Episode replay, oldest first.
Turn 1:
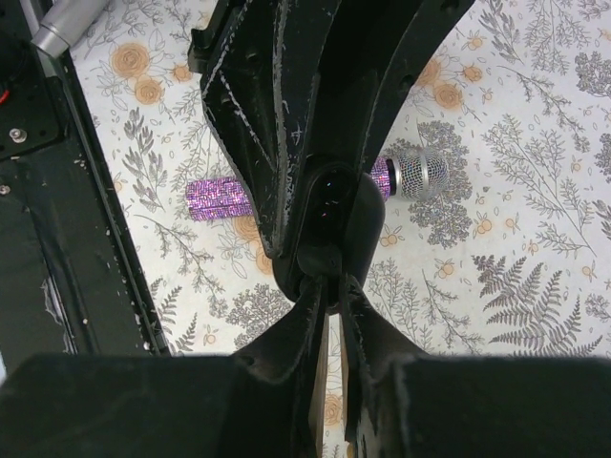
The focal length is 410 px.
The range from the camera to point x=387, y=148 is 41.5 centimeters.
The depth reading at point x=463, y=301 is 38.3 centimeters.
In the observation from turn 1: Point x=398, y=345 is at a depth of 8.2 centimeters.
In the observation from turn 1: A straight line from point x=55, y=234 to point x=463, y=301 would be 39.3 centimeters long.
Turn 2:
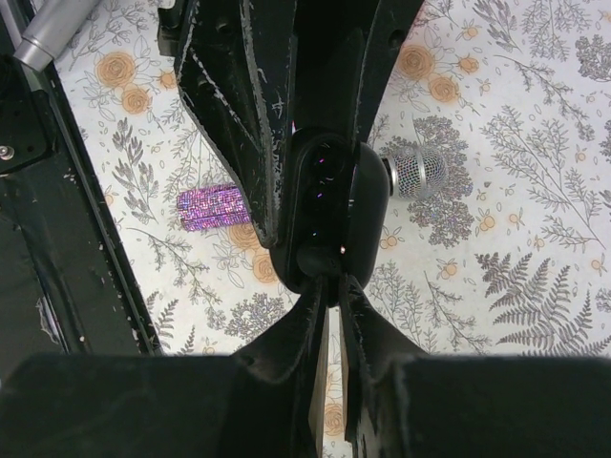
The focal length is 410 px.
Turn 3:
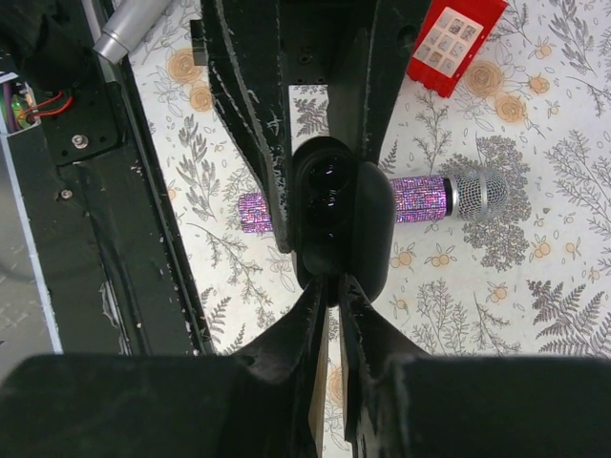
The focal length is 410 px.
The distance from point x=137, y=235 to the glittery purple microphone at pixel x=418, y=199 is 27.0 centimeters.
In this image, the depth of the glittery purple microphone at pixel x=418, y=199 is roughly 35.1 centimeters.
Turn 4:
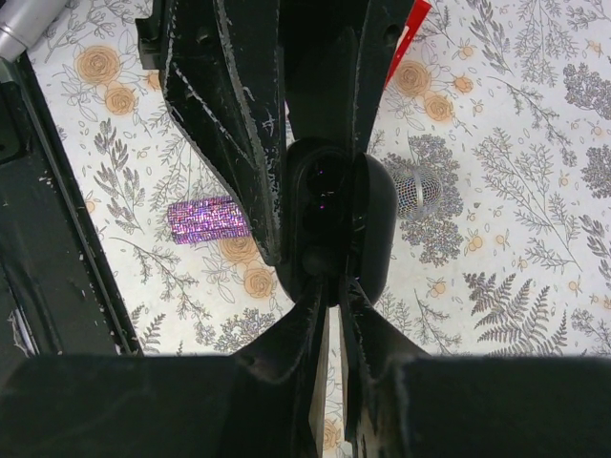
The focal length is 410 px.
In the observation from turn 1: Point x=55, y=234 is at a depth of 40.7 centimeters.
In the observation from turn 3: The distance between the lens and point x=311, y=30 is 15.9 centimeters.
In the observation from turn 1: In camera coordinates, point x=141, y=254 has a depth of 40.1 centimeters.
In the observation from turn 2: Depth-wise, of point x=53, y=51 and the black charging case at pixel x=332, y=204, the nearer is the black charging case at pixel x=332, y=204.
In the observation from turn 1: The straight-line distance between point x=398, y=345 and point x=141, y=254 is 36.3 centimeters.
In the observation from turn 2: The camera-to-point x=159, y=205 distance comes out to 40.3 centimeters.
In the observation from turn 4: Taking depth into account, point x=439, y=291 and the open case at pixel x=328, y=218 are 27.4 centimeters apart.
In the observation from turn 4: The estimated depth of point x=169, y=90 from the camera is 16.1 centimeters.
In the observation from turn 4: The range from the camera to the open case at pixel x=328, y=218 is 14.9 centimeters.
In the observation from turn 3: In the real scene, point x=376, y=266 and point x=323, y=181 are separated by 3.7 centimeters, point to point.
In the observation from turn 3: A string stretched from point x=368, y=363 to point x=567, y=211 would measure 38.8 centimeters.
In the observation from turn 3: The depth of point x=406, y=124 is 40.4 centimeters.
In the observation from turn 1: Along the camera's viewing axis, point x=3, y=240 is 40.4 centimeters out.
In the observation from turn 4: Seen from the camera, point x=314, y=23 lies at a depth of 15.2 centimeters.
